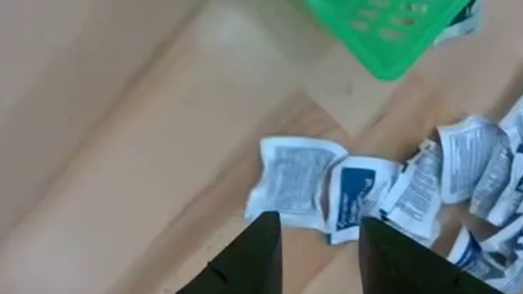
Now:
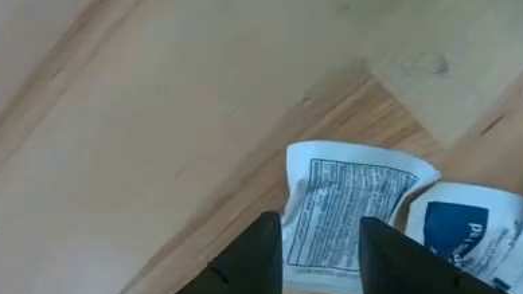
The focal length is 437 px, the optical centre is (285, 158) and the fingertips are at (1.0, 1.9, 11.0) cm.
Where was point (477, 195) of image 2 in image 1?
[369, 162]
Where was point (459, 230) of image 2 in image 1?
[359, 183]
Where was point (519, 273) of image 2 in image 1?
[393, 205]
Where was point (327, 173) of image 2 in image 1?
[284, 154]
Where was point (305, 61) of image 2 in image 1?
[271, 90]
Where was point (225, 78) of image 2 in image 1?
[225, 103]
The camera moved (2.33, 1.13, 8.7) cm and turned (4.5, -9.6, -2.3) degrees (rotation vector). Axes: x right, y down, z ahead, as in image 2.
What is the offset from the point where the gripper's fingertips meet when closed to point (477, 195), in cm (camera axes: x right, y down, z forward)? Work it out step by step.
In image 1: (369, 162)
Lens distortion: small, but the point shifts too little to triangulate reliably
Depth by eye ≈ 13.4 cm
Right of the camera = (x - centre x) * depth / focal length = (477 - 285) * 13.4 / 437 = 5.9 cm
Down from the camera = (y - centre y) * depth / focal length = (195 - 158) * 13.4 / 437 = 1.1 cm
Offset = (right, down, depth) - fingertips = (5.9, 1.1, 13.4) - (1.0, 1.9, 11.0) = (4.9, -0.8, 2.4) cm
If I closed now, would that point be between the fingertips? no
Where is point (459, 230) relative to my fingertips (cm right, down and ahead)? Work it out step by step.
In image 1: (359, 183)
Lens distortion: small
With the camera's turn undone = (359, 183) rotated by (-4.5, 9.6, 2.3) degrees = (436, 224)
Parallax in x = 436 - 459 = -23 px
Pixels from centre = 436 - 285 = 151 px
Depth = (focal length * move right - pixels from centre * move ahead) / parallax = (437 * 2.33 - 151 * 8.7) / (-23) = (1018.21 - 1313.7) / (-23) = -295.49 / (-23) = 12.8 cm
Right of the camera = (x - centre x) * depth / focal length = (459 - 285) * 12.8 / 437 = 5.1 cm
Down from the camera = (y - centre y) * depth / focal length = (230 - 158) * 12.8 / 437 = 2.1 cm
Offset = (right, down, depth) - fingertips = (5.1, 2.1, 12.8) - (1.0, 1.9, 11.0) = (4.1, 0.2, 1.8) cm
If I closed now, would that point be between the fingertips? maybe
